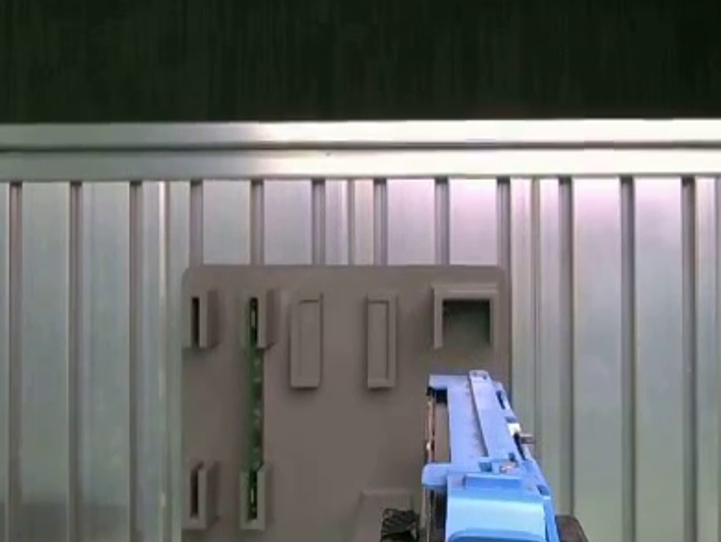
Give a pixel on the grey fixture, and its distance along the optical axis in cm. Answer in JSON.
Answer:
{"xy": [346, 428], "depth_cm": 46.8}

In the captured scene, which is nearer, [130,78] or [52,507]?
[52,507]

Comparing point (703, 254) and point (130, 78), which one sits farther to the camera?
point (130, 78)

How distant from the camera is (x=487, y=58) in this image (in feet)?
4.054

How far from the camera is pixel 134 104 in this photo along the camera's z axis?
1302mm

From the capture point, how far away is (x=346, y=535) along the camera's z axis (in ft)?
1.549

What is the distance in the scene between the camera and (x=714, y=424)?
454 mm

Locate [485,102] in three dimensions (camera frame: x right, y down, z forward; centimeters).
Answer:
(21.6, -29.1, 123.9)

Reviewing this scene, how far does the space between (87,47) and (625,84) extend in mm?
941

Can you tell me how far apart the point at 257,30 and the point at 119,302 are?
2.945 ft

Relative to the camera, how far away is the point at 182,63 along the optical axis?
50.78 inches

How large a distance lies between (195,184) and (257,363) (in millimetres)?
123

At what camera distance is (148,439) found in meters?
0.492

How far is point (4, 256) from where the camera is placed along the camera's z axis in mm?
496

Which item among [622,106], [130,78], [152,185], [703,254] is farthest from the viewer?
[130,78]

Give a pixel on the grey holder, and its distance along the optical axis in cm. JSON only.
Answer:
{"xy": [317, 393], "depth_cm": 46.9}

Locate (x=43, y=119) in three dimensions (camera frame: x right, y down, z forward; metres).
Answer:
(-0.551, -0.267, 1.323)

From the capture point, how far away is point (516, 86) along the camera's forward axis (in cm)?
123.2

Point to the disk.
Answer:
[492,511]

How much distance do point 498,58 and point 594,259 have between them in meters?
0.860
